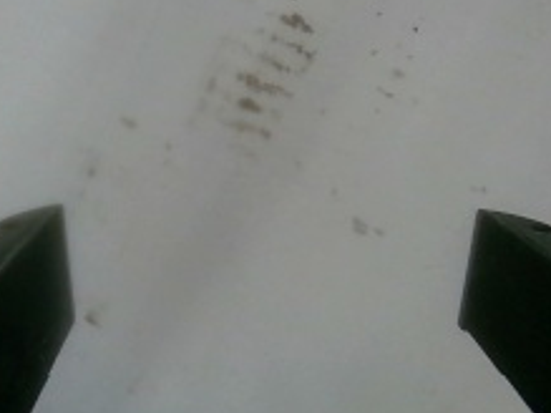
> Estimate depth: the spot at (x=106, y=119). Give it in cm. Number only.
26.9
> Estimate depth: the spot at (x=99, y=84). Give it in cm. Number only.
26.8
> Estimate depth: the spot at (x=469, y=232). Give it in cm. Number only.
27.4
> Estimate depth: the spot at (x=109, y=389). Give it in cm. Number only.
27.5
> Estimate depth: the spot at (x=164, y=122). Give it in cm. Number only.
26.9
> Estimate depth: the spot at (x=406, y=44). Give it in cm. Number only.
26.9
